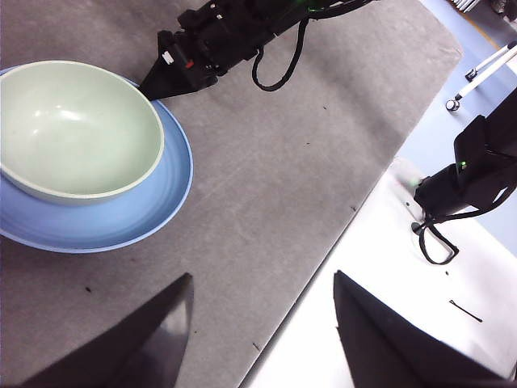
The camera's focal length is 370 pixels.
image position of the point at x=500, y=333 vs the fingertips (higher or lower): lower
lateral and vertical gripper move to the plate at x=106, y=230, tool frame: 13.2 centimetres left, 6.4 centimetres down
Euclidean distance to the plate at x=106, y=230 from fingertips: 22.5 centimetres
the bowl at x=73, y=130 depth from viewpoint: 33.2 centimetres
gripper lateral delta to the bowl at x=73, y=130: 17.3 centimetres left
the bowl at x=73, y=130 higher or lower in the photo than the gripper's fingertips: higher
